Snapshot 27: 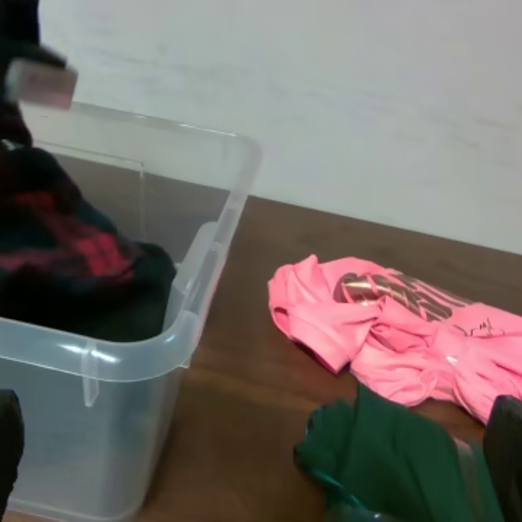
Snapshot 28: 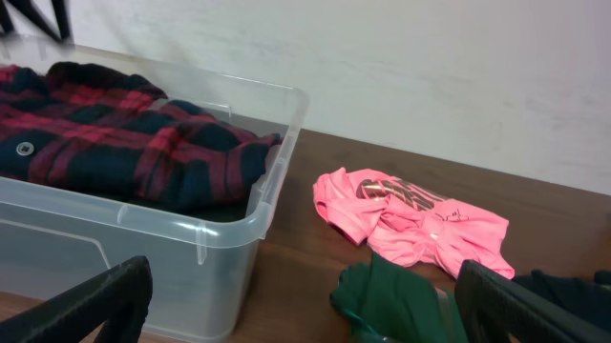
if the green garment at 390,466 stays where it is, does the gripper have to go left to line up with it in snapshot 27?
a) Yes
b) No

b) No

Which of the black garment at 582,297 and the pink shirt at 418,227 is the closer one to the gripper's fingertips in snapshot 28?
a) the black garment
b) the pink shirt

b) the pink shirt

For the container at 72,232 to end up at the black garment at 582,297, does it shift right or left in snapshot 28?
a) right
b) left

a) right

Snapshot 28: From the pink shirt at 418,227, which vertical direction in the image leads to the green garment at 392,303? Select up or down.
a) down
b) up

a) down

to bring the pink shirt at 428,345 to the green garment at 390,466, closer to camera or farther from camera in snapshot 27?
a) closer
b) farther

a) closer

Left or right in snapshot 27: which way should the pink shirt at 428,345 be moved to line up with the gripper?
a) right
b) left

b) left

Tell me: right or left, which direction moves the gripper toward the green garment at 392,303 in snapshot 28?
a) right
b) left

a) right

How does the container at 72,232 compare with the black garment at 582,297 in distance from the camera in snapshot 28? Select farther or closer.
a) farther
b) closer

b) closer

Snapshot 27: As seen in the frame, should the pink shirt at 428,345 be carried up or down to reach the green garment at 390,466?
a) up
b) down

b) down

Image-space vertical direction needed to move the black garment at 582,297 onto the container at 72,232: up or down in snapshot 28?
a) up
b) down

a) up

